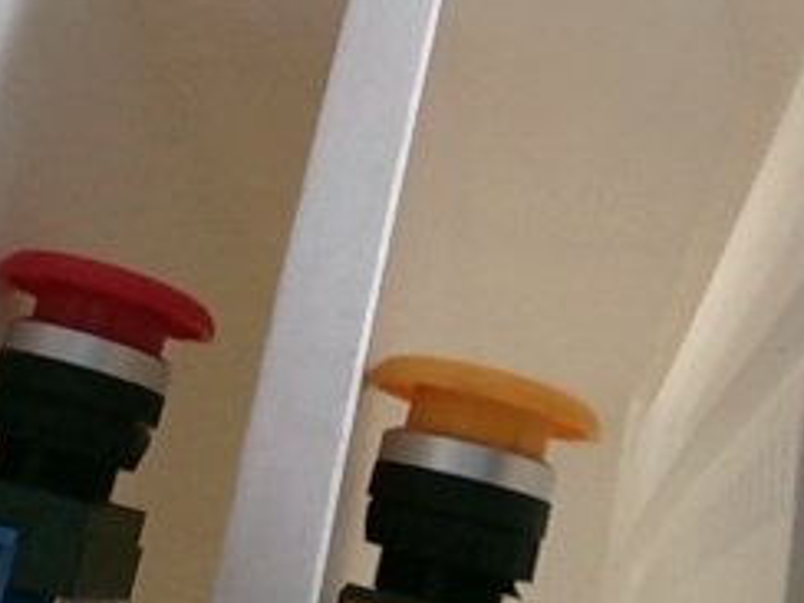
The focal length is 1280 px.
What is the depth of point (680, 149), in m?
0.259
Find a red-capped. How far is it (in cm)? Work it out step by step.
Position in the image: (116, 304)
Opposite edges: (2, 270), (213, 334)
Size in the image = √((213 − 2)² + (334 − 270)²) = 220 px
Real size ≈ 3.7 cm
Depth = focal length × real size ÷ size in the image = 1280 × 3.7 ÷ 220 = 21.5 cm
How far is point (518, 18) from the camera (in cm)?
22.4
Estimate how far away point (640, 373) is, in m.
0.366
